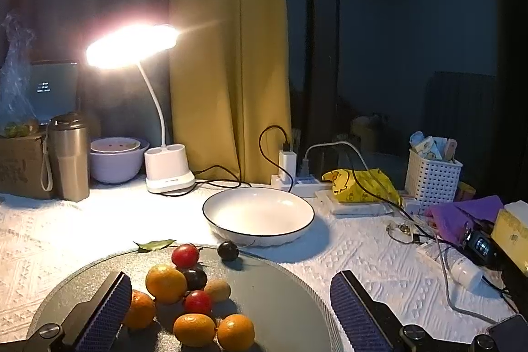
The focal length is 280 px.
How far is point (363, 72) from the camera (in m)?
0.57
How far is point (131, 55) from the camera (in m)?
0.42
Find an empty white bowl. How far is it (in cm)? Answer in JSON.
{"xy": [258, 215], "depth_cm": 47.6}
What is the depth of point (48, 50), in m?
0.54
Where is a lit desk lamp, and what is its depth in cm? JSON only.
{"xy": [168, 170], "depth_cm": 60.0}
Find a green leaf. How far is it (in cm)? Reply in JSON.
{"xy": [154, 245], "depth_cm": 38.9}
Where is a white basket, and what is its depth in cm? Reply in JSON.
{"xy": [433, 180], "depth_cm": 44.3}
